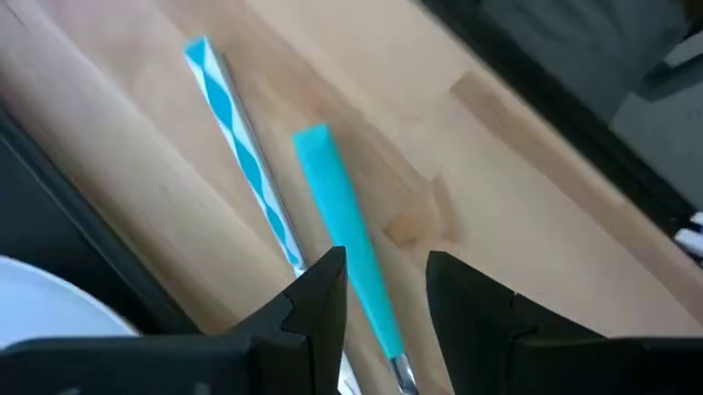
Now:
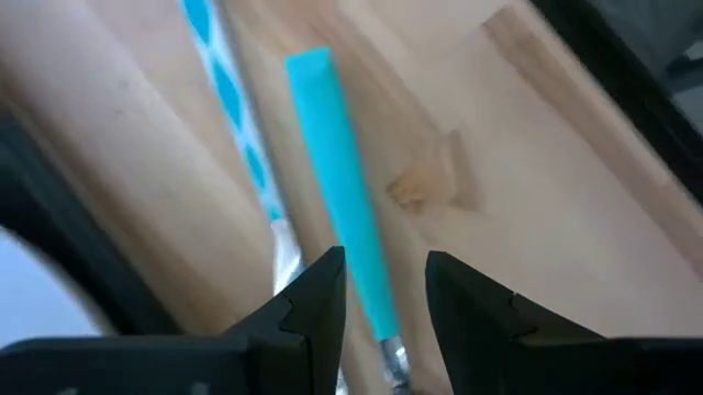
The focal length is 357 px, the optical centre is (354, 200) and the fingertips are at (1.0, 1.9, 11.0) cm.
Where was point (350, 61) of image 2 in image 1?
[346, 130]
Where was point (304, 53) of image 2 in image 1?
[308, 129]
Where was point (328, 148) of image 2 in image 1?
[334, 203]
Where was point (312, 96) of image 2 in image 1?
[317, 162]
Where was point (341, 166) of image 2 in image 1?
[344, 216]
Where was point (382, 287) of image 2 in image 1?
[387, 313]
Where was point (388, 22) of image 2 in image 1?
[373, 95]
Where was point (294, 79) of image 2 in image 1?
[302, 151]
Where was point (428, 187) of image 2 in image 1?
[420, 226]
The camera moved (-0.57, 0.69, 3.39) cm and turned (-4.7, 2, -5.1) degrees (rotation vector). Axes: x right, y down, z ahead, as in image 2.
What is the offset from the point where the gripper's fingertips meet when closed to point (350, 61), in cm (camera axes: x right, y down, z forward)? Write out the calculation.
Same point in image 1: (346, 130)
Lens distortion: small
With the camera's turn undone = (346, 130) rotated by (4.7, -2, 5.1) degrees = (341, 98)
Disparity in y = 98 - 61 = 37 px
Pixels from centre = 98 - 200 = -102 px
Depth = (focal length · move down - pixels from centre · move ahead) / disparity = (357 · 0.69 - (-102) · 3.39) / 37 = (246.33 - (-345.78)) / 37 = 592.11 / 37 = 16.0 cm
Right of the camera = (x - centre x) · depth / focal length = (350 - 354) · 16.0 / 357 = -0.2 cm
Down from the camera = (y - centre y) · depth / focal length = (61 - 200) · 16.0 / 357 = -6.2 cm
From the fingertips = (right, down, depth) - fingertips = (-0.2, -6.2, 16.0) - (1.0, 1.9, 11.0) = (-1.2, -8.1, 5.0) cm
Would closing now pinch that exact spot? no
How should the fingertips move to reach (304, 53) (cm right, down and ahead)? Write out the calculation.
Same point in image 1: (308, 129)
Lens distortion: small
With the camera's turn undone = (308, 129) rotated by (4.7, -2, 5.1) degrees = (302, 93)
Disparity in y = 93 - 53 = 40 px
Pixels from centre = 93 - 200 = -107 px
Depth = (focal length · move down - pixels from centre · move ahead) / disparity = (357 · 0.69 - (-107) · 3.39) / 40 = (246.33 - (-362.73)) / 40 = 609.06 / 40 = 15.2 cm
Right of the camera = (x - centre x) · depth / focal length = (304 - 354) · 15.2 / 357 = -2.1 cm
Down from the camera = (y - centre y) · depth / focal length = (53 - 200) · 15.2 / 357 = -6.3 cm
From the fingertips = (right, down, depth) - fingertips = (-2.1, -6.3, 15.2) - (1.0, 1.9, 11.0) = (-3.1, -8.2, 4.2) cm
Would closing now pinch that exact spot? no
